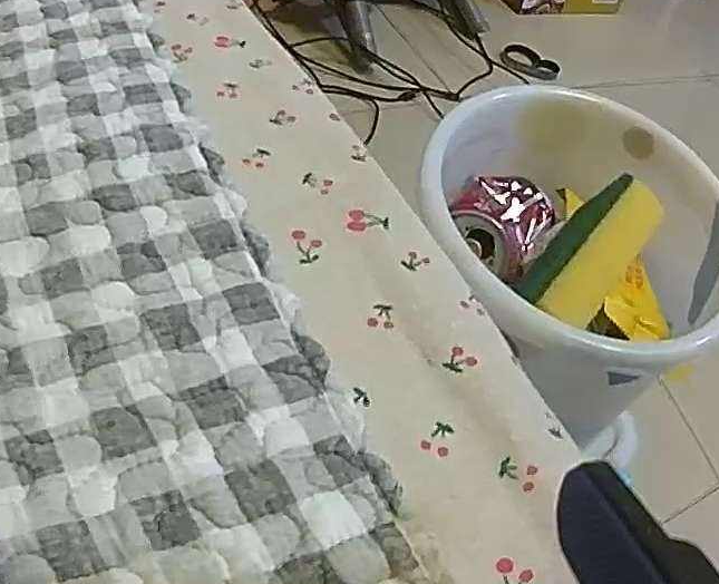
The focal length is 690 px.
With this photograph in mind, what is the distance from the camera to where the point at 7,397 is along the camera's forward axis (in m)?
0.199

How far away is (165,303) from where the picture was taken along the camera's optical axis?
0.233 m

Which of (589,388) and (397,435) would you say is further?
(589,388)

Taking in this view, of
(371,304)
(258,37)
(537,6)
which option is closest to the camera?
(371,304)

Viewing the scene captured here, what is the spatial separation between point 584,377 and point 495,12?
92.5cm

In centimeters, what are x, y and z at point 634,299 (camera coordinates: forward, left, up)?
(36.3, -15.5, -0.5)

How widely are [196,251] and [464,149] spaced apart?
184mm

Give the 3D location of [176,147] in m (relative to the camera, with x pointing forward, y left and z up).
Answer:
(0.285, 0.078, 0.063)

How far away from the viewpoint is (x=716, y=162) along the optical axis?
935 millimetres

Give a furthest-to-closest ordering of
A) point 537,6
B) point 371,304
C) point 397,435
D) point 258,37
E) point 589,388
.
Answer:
1. point 537,6
2. point 258,37
3. point 589,388
4. point 371,304
5. point 397,435

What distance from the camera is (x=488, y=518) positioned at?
0.213 metres

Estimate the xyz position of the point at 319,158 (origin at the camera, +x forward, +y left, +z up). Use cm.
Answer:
(30.4, 1.8, 6.0)

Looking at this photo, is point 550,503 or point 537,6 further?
point 537,6

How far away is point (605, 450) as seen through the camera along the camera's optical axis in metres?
0.448

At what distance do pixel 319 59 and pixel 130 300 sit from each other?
28.59 inches

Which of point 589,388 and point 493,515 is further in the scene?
point 589,388

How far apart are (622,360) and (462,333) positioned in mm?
80

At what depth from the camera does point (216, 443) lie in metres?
0.205

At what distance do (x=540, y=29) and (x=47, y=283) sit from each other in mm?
1033

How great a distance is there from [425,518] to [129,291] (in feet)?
0.422

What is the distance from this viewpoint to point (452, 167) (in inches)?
14.42

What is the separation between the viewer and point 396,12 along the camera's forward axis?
100.7 centimetres

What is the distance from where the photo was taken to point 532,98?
37.7 centimetres
